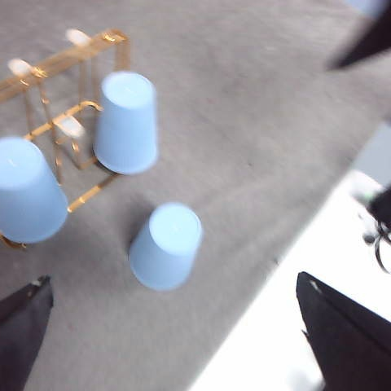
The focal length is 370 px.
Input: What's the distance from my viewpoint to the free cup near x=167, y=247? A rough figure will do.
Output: 363 mm.
